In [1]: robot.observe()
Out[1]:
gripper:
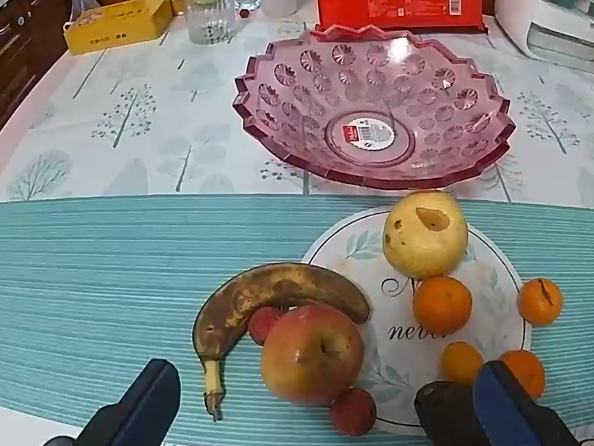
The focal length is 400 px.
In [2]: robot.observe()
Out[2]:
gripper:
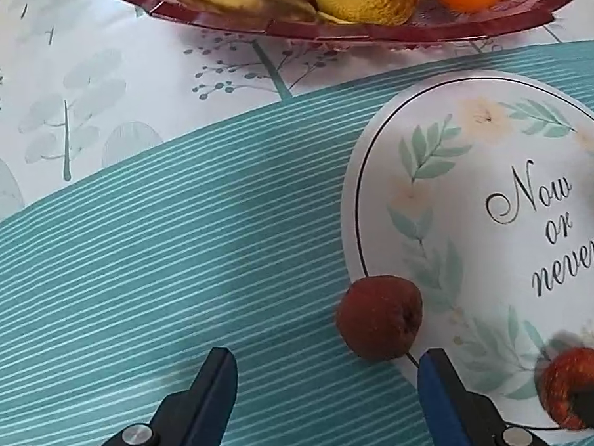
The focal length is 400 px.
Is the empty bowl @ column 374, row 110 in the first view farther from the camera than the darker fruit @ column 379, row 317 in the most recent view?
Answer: Yes.
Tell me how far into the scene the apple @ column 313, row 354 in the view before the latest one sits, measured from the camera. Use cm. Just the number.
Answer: 23.5
